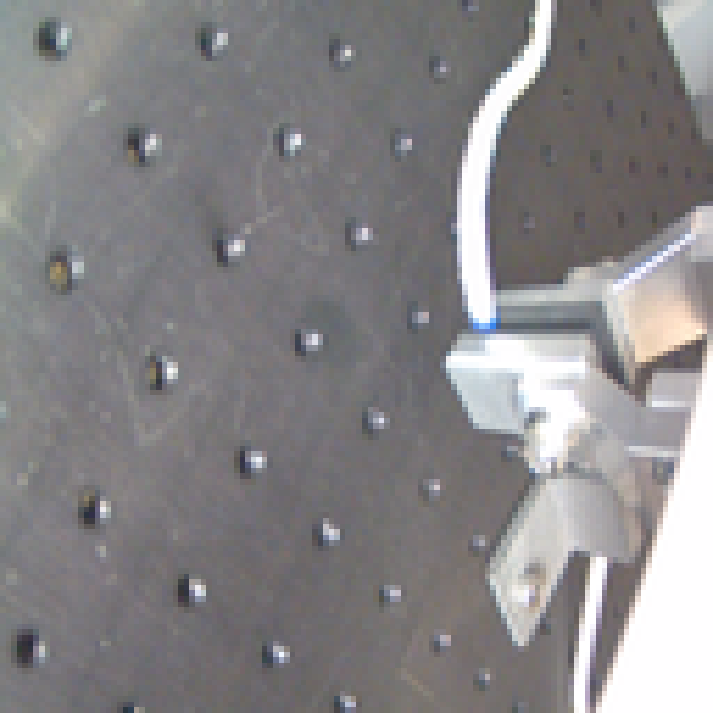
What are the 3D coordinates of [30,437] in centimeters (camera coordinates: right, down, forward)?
(-6.0, 1.1, 9.8)

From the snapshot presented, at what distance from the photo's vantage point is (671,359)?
0.253 metres

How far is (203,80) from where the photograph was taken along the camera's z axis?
118mm

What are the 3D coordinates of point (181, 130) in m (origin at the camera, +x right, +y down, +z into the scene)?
(-0.036, -0.035, 0.116)

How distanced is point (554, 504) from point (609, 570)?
57 millimetres

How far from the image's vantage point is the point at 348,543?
5.52 inches

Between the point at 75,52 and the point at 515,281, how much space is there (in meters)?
0.134

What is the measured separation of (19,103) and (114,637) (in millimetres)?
81

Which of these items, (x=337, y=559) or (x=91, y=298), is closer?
(x=91, y=298)

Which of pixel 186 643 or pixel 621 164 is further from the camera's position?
pixel 621 164

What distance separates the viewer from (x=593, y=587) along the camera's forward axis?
20.0cm

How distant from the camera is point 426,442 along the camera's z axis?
0.156m

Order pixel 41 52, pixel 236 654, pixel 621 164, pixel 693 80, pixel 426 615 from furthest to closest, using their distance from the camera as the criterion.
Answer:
pixel 693 80 → pixel 621 164 → pixel 426 615 → pixel 236 654 → pixel 41 52

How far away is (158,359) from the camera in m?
0.116

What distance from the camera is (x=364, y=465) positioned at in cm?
14.3

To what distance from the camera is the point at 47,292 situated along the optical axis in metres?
0.100

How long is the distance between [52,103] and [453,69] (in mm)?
112

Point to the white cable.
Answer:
(481, 175)
